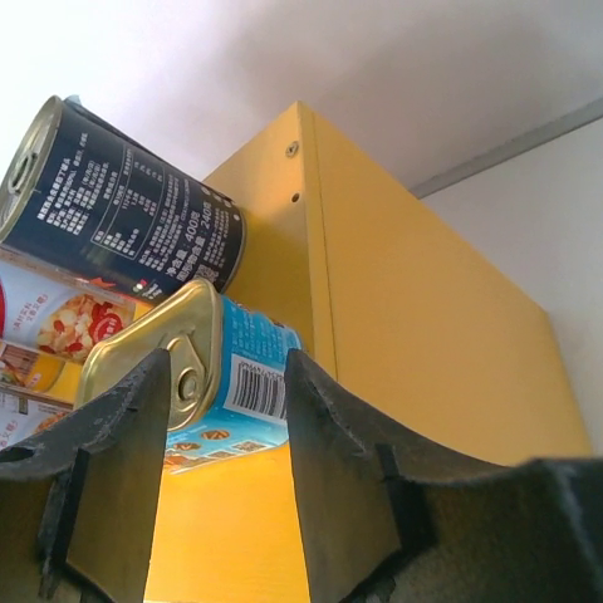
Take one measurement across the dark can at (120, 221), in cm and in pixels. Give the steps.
True size ≈ 6.6 cm
Edges: (98, 281), (148, 149)
Size in pixels = √((148 - 98)² + (281 - 149)²) = 141 px
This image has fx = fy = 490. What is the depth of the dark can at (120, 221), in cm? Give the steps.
Distance = focal length · true size / size in pixels = 490 · 6.6 / 141 = 22.9 cm
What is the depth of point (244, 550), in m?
0.183
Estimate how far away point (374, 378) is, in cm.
21.1
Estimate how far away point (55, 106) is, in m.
0.208
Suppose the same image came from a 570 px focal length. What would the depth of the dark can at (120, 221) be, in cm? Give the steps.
Distance = focal length · true size / size in pixels = 570 · 6.6 / 141 = 26.7 cm
